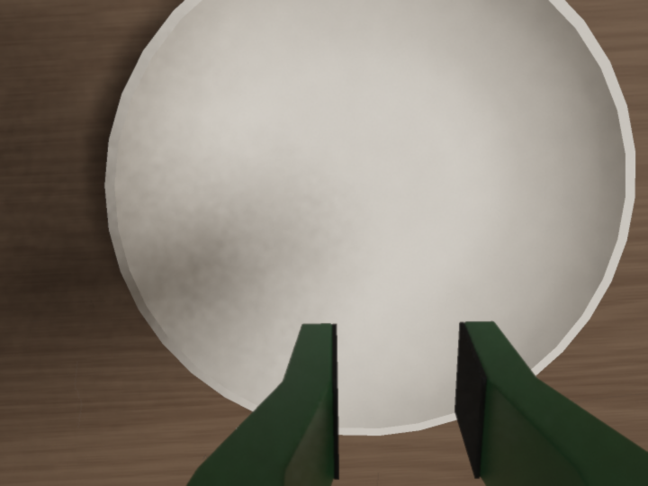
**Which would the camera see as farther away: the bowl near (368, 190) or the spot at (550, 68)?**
The bowl near (368, 190)

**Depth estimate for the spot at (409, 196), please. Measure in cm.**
23.3 centimetres

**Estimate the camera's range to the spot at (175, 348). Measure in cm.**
21.7 centimetres

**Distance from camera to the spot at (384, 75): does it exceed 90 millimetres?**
Yes

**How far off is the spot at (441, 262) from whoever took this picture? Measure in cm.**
24.1 centimetres

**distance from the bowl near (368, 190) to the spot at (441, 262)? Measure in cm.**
4.0 centimetres

